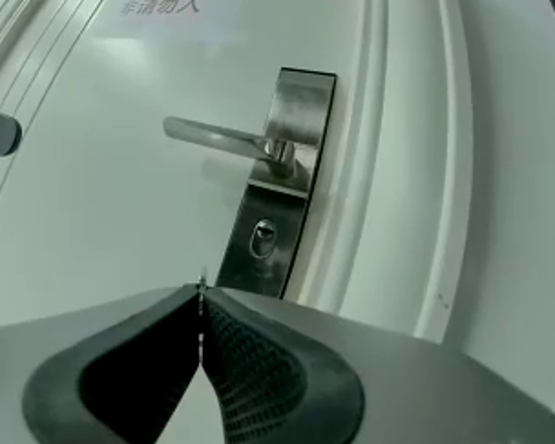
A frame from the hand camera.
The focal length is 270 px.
The point at (31, 304) from the steel lock plate at pixel (280, 176), distance? -> 15.2in
depth of the keyhole at pixel (260, 234) -> 11.3in
What's the camera depth reading for the steel lock plate at pixel (280, 176)? -> 11.5in
Determine whether the point at (241, 30) is located at a distance greater than 8in from the camera. Write 1 for yes and 0 for no. -> 1
Please report the distance between the lens and the point at (318, 161). -> 11.6in
Let me check the distance from the point at (236, 280) to the keyhole at pixel (260, 234). -> 2.0in
